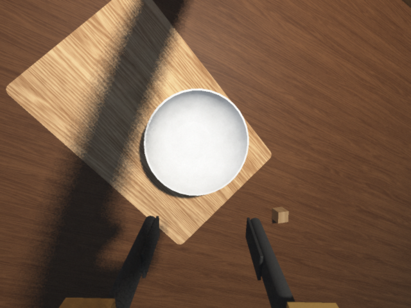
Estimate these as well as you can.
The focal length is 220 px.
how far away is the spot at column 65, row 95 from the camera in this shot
Approximately 379 millimeters
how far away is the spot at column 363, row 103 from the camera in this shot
Approximately 544 millimeters
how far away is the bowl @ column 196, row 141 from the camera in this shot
Approximately 445 millimeters
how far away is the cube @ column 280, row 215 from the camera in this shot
Approximately 498 millimeters
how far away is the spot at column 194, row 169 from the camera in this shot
Approximately 444 millimeters
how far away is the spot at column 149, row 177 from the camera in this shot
Approximately 436 millimeters
